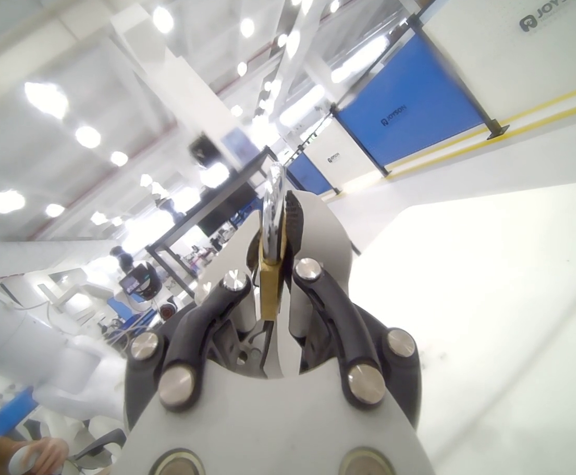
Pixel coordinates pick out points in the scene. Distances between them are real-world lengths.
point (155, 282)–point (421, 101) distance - 10 ft
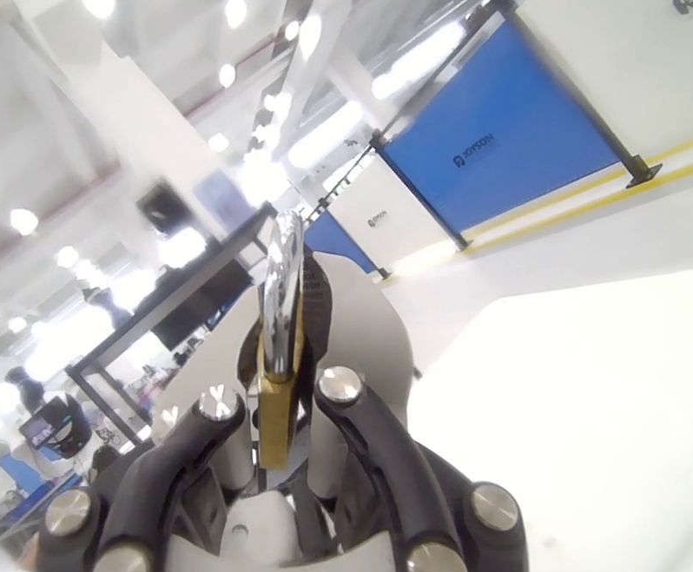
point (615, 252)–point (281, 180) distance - 16 ft
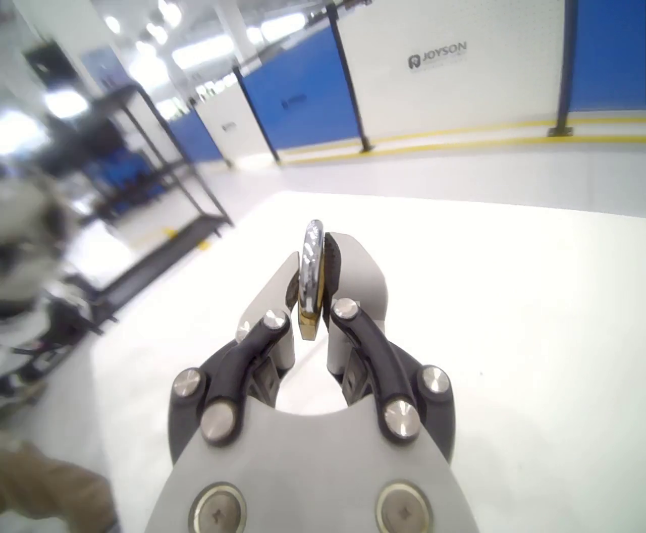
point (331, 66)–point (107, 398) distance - 8 ft
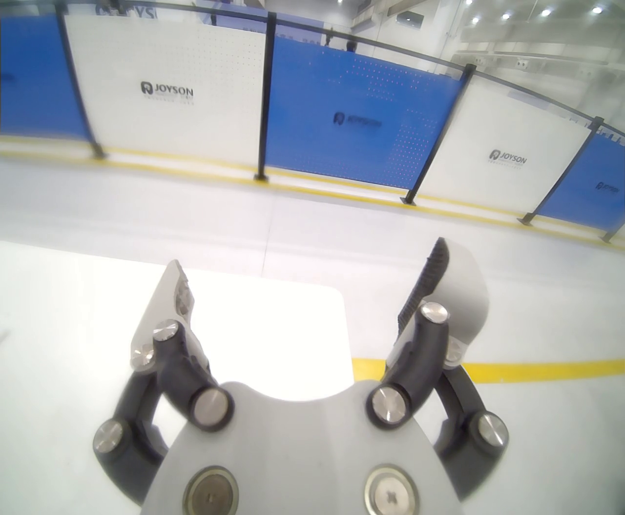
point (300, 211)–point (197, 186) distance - 3 ft
